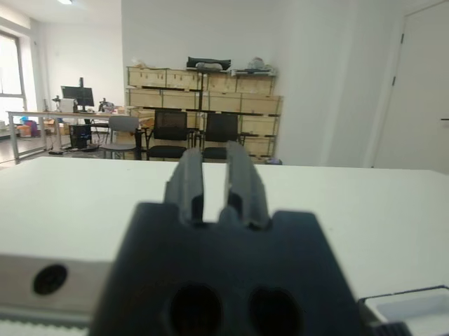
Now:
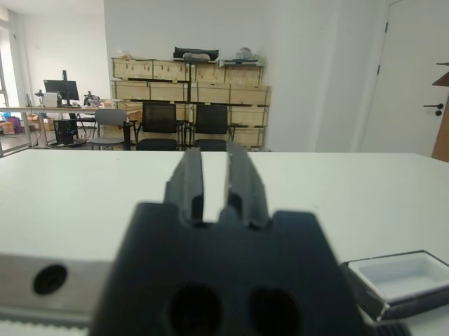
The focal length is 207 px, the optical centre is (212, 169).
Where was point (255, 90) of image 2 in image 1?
[266, 100]
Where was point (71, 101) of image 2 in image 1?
[86, 107]
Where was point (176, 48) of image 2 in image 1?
[189, 58]
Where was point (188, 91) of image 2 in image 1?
[199, 99]
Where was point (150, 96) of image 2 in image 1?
[162, 104]
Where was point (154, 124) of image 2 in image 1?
[165, 132]
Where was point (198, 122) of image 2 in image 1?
[209, 130]
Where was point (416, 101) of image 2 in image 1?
[433, 115]
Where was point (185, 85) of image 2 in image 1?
[197, 93]
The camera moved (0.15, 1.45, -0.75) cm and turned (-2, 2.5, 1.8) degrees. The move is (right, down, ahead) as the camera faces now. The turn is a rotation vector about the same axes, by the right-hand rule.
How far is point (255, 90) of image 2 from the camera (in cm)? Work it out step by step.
Match in image 1: (266, 100)
Lens distortion: small
Corrected for the turn = (266, 100) rotated by (2, -2.5, -1.8) degrees = (255, 91)
Disparity in y = 91 − 90 = 1 px, too small to triangulate
Estimated depth ≈ 272.9 cm
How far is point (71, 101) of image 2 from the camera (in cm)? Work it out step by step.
Match in image 1: (86, 107)
Lens distortion: small
Corrected for the turn = (86, 107) rotated by (2, -2.5, -1.8) degrees = (70, 101)
Disparity in x = 70 − 71 = -1 px, too small to triangulate
Estimated depth ≈ 299.9 cm
